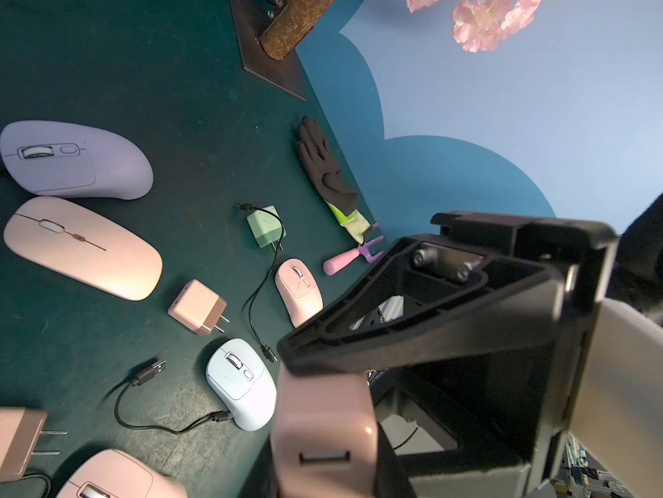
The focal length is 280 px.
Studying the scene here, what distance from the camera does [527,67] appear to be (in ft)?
1.639

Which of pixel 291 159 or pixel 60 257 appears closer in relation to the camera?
pixel 60 257

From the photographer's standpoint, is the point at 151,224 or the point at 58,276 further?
the point at 151,224

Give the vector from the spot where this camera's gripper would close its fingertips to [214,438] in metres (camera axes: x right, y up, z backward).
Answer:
(-0.126, -0.136, -0.196)

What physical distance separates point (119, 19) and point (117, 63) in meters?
0.054

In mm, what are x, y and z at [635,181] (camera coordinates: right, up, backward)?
(522, 107, -500)

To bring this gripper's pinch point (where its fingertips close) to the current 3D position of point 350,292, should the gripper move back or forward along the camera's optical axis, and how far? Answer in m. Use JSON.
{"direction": "forward", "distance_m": 0.024}

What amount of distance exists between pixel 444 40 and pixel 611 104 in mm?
283

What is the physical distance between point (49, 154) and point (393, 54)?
0.562m

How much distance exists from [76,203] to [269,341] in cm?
24.9

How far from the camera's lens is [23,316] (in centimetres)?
20.8

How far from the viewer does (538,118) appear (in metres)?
0.522

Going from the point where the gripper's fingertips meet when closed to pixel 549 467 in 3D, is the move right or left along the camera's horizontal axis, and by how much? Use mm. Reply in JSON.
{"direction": "right", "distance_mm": 90}

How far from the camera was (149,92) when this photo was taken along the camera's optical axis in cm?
33.1

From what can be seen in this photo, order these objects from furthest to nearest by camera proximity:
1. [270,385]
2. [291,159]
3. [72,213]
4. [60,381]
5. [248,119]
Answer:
[291,159]
[248,119]
[270,385]
[72,213]
[60,381]

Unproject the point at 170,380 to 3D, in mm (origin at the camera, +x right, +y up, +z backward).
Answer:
(-165, -126, -271)

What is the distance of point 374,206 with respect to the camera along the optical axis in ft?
2.372

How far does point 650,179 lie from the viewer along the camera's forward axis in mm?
491

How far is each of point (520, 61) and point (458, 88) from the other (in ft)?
0.315

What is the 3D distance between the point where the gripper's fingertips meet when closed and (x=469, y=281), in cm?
7.0

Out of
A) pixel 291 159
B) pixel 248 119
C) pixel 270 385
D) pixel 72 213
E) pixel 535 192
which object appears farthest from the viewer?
pixel 535 192

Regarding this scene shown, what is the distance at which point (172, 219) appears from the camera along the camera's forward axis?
0.313 m

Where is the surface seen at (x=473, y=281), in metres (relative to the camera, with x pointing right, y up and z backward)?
(0.050, -0.011, -0.098)

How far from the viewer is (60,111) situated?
264 mm

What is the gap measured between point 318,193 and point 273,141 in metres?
0.113

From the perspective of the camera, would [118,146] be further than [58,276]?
Yes

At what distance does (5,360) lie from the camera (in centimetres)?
19.5
